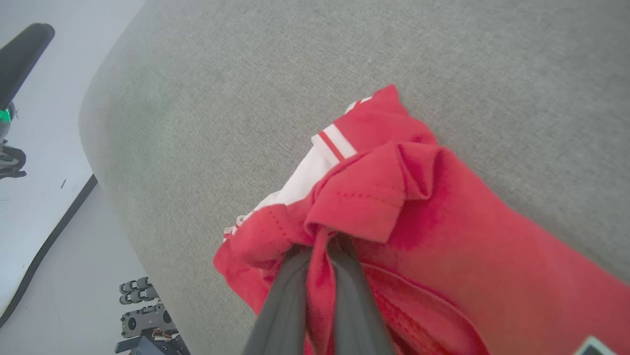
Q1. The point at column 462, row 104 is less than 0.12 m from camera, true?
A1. nope

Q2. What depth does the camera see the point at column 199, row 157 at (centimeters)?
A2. About 21.7 cm.

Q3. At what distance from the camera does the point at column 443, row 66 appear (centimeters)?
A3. Roughly 16.0 cm.

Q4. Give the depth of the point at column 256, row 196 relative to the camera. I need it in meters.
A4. The camera is 0.186 m from the point at column 256, row 196.

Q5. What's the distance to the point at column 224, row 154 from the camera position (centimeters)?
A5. It's 20.6 cm away.

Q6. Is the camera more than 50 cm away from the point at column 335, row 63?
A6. nope

